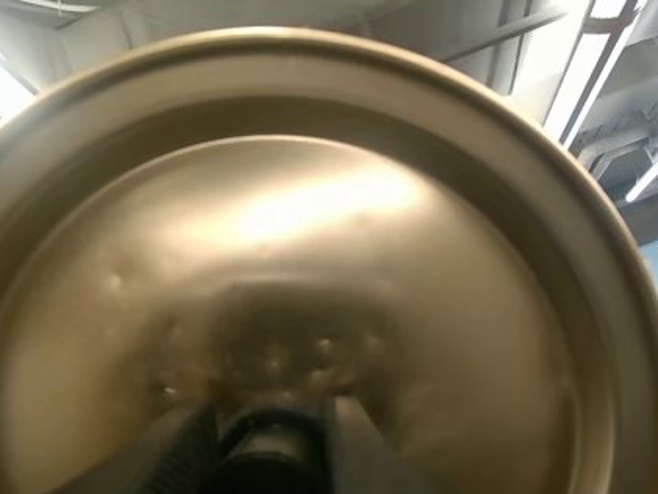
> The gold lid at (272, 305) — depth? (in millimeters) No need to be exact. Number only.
143
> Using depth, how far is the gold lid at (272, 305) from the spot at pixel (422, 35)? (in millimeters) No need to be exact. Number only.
2300
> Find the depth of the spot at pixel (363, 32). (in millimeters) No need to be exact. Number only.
2159
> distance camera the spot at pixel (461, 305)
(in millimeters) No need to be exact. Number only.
144
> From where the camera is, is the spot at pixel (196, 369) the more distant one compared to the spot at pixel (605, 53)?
no
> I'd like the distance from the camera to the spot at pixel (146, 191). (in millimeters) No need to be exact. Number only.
145
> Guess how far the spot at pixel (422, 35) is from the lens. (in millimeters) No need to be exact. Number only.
2273
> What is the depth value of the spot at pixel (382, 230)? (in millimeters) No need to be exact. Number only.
144
